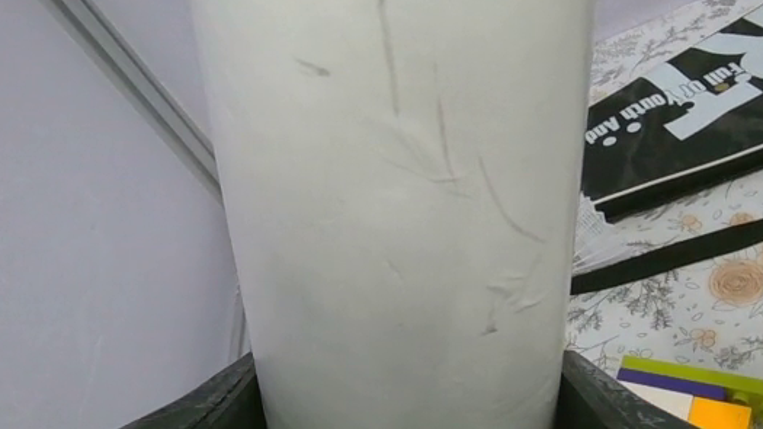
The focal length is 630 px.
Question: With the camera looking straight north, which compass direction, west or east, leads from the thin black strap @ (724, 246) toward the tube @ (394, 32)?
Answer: west

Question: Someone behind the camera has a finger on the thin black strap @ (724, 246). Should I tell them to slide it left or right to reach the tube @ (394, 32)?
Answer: left

